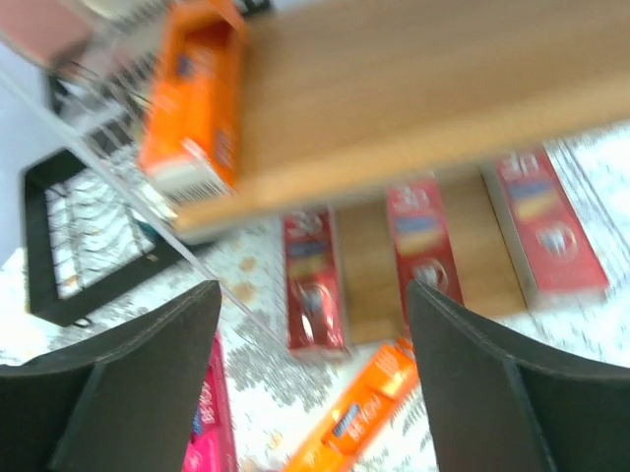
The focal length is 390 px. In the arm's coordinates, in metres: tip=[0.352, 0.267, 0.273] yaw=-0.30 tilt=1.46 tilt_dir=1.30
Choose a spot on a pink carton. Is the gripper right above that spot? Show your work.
Pink carton: pixel (211, 452)
Where the gripper would land: (386, 403)
Gap right in the image ~ -0.157 m
Gap up in the image ~ -0.036 m
Image right, in the arm's axes = (cos(yaw), sin(yaw)) = (cos(-0.30), sin(-0.30)) = (0.955, -0.296)
Image up, in the arm's axes = (-sin(yaw), cos(yaw)) = (0.296, 0.955)
Move = gap right * image right + gap up * image up = -0.157 * (0.955, -0.296) + (-0.036) * (0.296, 0.955) = (-0.161, 0.012) m
Goal = tip + move = (0.352, 0.267) + (-0.161, 0.012) = (0.191, 0.279) m
Distance to move = sqrt((-0.161)**2 + 0.012**2) = 0.161 m
Lined up (within 0.02 m)? 0.161 >= 0.02, so no
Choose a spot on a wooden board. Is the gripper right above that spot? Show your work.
Wooden board: pixel (486, 274)
Where the gripper would land: (386, 403)
Gap right in the image ~ 0.111 m
Gap up in the image ~ 0.116 m
Image right, in the arm's axes = (cos(yaw), sin(yaw)) = (cos(-0.30), sin(-0.30)) = (0.955, -0.296)
Image up, in the arm's axes = (-sin(yaw), cos(yaw)) = (0.296, 0.955)
Move = gap right * image right + gap up * image up = 0.111 * (0.955, -0.296) + 0.116 * (0.296, 0.955) = (0.140, 0.078) m
Goal = tip + move = (0.352, 0.267) + (0.140, 0.078) = (0.492, 0.345) m
Distance to move = sqrt(0.140**2 + 0.078**2) = 0.160 m
Lined up (within 0.02 m)? 0.160 >= 0.02, so no
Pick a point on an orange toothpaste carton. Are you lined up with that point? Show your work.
Orange toothpaste carton: pixel (333, 446)
Where the gripper would land: (386, 403)
Gap right in the image ~ -0.047 m
Gap up in the image ~ -0.033 m
Image right, in the arm's axes = (cos(yaw), sin(yaw)) = (cos(-0.30), sin(-0.30)) = (0.955, -0.296)
Image up, in the arm's axes = (-sin(yaw), cos(yaw)) = (0.296, 0.955)
Move = gap right * image right + gap up * image up = -0.047 * (0.955, -0.296) + (-0.033) * (0.296, 0.955) = (-0.055, -0.018) m
Goal = tip + move = (0.352, 0.267) + (-0.055, -0.018) = (0.297, 0.249) m
Distance to move = sqrt((-0.055)**2 + (-0.018)**2) = 0.058 m
Lined up (within 0.02 m)? 0.058 >= 0.02, so no
